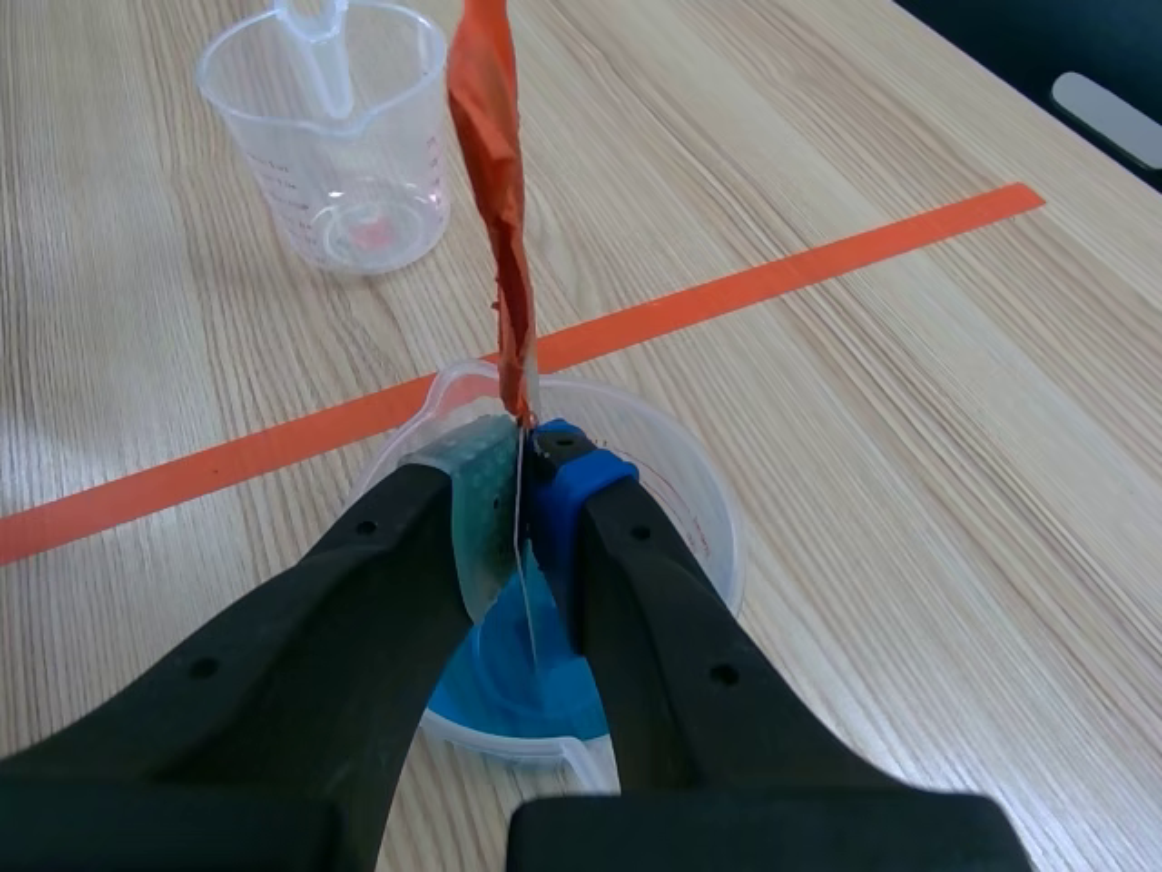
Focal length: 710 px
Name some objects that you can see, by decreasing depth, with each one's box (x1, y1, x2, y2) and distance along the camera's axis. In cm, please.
clear plastic spoon: [272, 0, 354, 120], 30.2 cm
orange tape strip: [0, 183, 1044, 565], 25.9 cm
clear plastic beaker: [196, 0, 448, 274], 24.8 cm
clear plastic beaker: [349, 362, 743, 792], 21.0 cm

